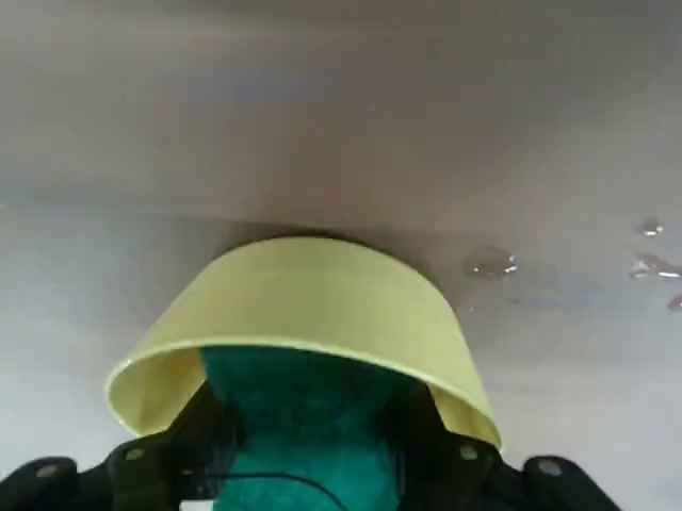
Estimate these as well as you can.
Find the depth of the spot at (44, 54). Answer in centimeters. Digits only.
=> 9.3
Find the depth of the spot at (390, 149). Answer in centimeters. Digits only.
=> 10.3
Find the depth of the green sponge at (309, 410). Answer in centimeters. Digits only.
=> 11.8
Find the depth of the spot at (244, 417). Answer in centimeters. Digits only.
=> 11.9
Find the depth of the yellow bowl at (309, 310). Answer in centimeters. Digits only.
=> 9.4
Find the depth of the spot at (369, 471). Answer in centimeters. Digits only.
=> 12.2
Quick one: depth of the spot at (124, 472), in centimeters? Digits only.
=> 8.9
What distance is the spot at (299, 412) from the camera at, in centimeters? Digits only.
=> 11.8
